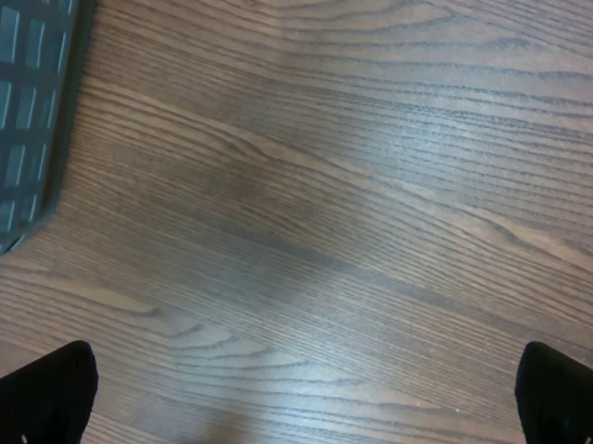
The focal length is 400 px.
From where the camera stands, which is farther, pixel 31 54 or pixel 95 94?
pixel 95 94

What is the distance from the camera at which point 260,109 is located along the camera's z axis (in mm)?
297

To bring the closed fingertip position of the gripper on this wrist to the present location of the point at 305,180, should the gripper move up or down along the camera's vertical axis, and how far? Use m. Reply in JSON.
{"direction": "up", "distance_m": 0.065}

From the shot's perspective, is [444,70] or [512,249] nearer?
[444,70]

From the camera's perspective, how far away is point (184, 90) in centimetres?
29.9

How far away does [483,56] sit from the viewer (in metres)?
0.278

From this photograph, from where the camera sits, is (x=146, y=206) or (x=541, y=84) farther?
(x=146, y=206)

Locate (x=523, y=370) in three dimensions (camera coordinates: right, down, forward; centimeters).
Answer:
(4.9, 3.2, 8.6)

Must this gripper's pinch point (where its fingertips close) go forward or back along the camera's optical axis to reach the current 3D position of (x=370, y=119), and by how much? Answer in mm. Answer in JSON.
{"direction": "forward", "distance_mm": 197}

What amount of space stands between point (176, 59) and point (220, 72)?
34mm

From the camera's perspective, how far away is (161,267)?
0.329 metres

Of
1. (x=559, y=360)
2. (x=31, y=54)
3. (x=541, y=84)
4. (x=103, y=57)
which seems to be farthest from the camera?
(x=103, y=57)

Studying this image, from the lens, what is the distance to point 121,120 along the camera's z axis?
1.008ft

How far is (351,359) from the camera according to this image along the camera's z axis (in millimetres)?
331

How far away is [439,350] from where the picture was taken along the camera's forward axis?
323mm

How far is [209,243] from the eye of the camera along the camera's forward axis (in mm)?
321

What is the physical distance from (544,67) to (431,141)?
0.090m

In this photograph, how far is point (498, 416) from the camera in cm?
33.0

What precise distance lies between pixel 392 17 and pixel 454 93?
0.224ft

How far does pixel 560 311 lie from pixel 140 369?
1.147 feet

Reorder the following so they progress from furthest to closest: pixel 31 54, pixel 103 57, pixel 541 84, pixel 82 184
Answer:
pixel 82 184 > pixel 103 57 > pixel 541 84 > pixel 31 54

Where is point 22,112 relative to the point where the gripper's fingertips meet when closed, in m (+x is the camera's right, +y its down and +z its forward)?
(-0.159, -0.098, 0.137)

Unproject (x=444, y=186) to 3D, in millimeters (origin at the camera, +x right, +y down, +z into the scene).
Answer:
(110, -26, 297)

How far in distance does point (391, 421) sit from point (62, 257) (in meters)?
0.310

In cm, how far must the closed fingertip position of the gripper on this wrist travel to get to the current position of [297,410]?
28.0

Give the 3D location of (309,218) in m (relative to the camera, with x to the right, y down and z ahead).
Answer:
(0.010, -0.002, 0.310)
